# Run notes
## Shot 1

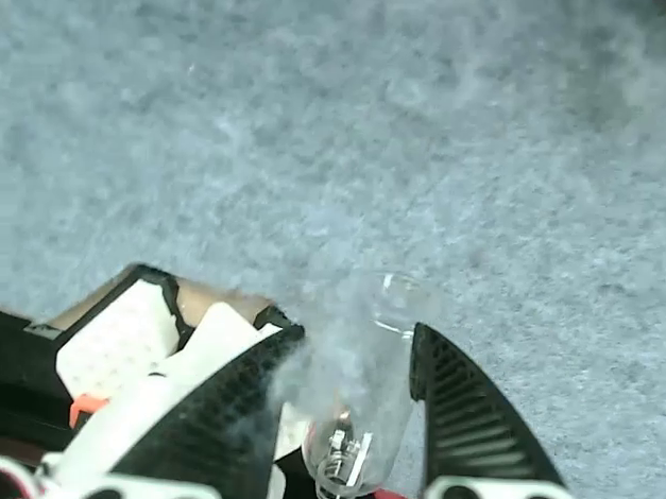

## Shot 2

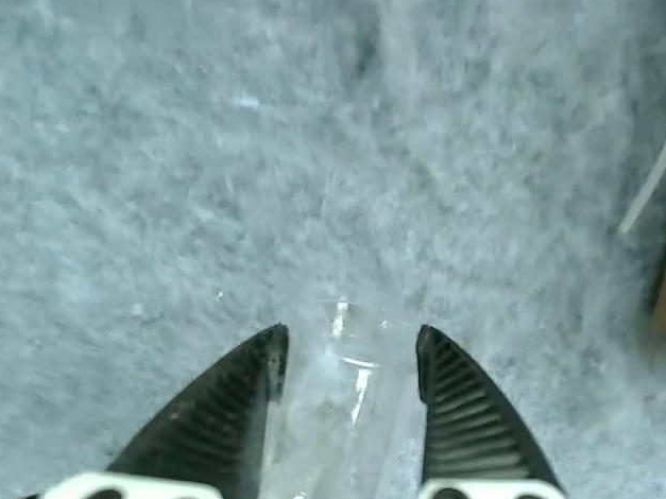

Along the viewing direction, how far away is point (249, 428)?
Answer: 9.5 centimetres.
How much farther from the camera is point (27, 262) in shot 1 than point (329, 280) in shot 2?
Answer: 20.6 centimetres.
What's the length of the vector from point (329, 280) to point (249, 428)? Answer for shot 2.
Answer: 6.6 centimetres.
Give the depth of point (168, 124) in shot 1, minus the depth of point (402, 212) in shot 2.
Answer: 21.8 centimetres.
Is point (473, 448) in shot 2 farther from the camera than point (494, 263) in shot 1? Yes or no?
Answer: No.
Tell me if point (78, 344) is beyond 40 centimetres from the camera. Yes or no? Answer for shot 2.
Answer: No.
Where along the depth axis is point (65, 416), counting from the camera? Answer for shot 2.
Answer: 15.9 centimetres.
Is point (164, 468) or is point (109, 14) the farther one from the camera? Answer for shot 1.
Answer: Point (109, 14).
